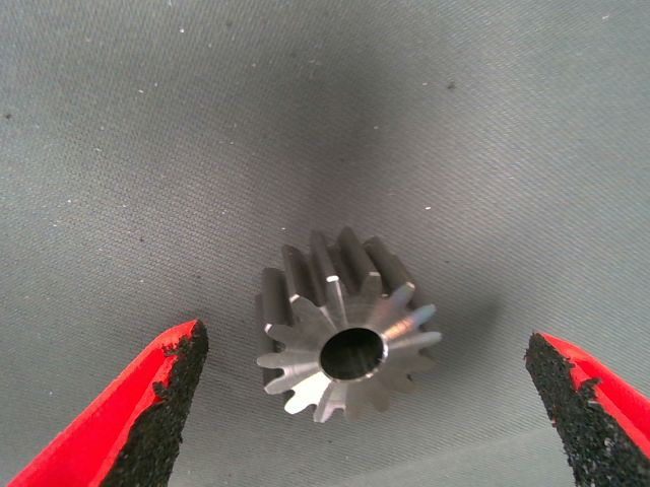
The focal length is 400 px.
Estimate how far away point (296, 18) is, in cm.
8.0
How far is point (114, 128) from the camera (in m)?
0.08
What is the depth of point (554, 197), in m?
0.11
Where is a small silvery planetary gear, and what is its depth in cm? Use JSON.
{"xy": [343, 340], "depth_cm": 9.3}
